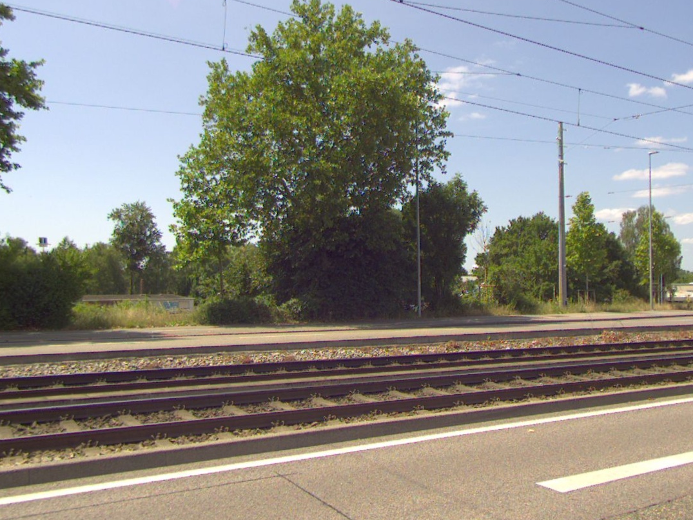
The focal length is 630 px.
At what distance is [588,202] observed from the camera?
4618 cm

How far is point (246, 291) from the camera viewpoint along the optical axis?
1380 inches

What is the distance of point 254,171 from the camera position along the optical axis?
29.0 meters

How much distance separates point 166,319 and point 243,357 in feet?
46.0

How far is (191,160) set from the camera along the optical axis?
91.7 feet

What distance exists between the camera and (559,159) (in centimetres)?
4363

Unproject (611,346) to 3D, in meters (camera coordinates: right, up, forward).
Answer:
(6.29, -1.98, 15.31)

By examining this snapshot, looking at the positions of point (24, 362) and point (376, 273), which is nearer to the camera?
point (24, 362)

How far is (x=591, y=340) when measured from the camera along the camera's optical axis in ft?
56.4

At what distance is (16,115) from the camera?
22.9 m

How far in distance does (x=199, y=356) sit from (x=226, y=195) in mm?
15709

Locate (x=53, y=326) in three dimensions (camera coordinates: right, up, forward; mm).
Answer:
(-10516, -2294, 22369)

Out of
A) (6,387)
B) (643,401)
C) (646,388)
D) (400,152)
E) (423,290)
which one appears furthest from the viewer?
(423,290)

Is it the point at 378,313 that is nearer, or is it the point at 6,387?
the point at 6,387

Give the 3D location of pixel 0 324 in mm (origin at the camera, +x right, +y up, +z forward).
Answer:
(-12330, -2213, 22145)

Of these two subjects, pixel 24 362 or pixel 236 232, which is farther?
pixel 236 232

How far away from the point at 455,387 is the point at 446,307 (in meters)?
25.5

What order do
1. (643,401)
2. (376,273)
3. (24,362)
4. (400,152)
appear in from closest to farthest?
(643,401) < (24,362) < (400,152) < (376,273)

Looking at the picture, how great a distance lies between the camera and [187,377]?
9.70 meters

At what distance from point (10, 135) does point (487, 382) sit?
21.9 meters

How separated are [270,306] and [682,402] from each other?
2310cm

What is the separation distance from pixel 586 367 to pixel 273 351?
6165 mm

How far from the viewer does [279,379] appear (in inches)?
373
